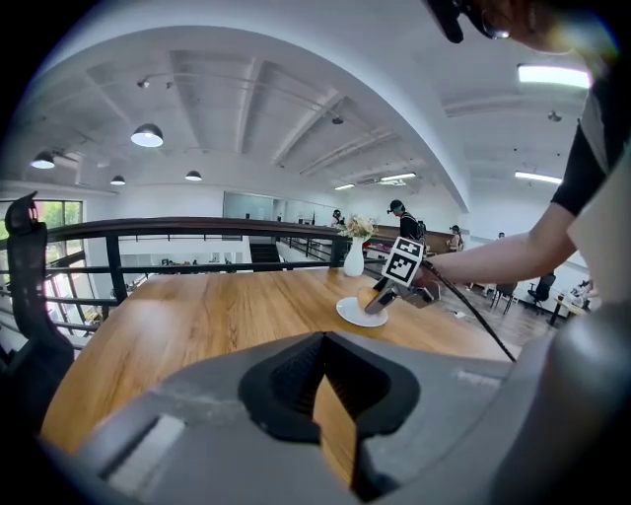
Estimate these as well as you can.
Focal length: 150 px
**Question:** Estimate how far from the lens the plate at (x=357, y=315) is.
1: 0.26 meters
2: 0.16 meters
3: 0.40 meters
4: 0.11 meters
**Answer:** 3: 0.40 meters

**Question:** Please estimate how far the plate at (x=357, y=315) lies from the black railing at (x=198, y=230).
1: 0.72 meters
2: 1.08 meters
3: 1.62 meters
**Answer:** 1: 0.72 meters

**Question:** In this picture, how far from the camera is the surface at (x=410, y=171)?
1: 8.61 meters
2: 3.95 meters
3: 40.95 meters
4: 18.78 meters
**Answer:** 2: 3.95 meters

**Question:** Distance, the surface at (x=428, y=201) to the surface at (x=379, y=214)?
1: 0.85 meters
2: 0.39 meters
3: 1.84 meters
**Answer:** 3: 1.84 meters

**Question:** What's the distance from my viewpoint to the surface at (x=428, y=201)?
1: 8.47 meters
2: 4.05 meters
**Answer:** 2: 4.05 meters

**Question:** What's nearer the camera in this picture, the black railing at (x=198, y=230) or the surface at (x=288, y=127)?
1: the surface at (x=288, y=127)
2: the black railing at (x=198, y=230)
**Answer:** 2: the black railing at (x=198, y=230)

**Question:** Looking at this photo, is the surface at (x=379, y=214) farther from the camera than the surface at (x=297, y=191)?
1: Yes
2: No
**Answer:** 2: No

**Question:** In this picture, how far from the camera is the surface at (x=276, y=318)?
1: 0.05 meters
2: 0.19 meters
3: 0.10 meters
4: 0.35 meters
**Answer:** 4: 0.35 meters

